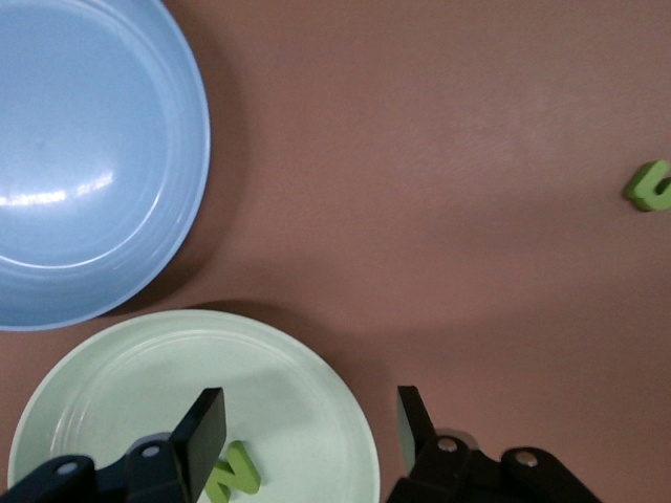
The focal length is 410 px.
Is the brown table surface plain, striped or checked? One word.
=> Plain
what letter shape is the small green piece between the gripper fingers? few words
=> like a letter N
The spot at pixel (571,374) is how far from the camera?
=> About 9.6 inches
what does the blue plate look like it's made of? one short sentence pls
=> It looks like it's made of smooth, shiny plastic.
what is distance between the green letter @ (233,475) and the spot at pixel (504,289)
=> About 7.5 inches
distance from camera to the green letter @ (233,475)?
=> About 9.1 inches
